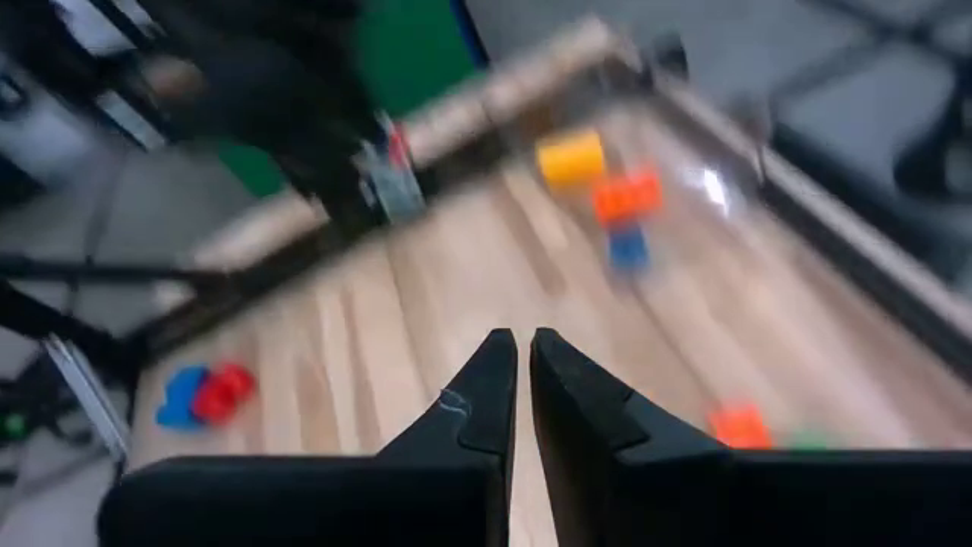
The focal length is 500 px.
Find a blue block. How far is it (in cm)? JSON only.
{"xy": [626, 236], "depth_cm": 46.5}
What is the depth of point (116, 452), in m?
0.58
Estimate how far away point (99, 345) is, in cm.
60.4
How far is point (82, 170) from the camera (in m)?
3.66
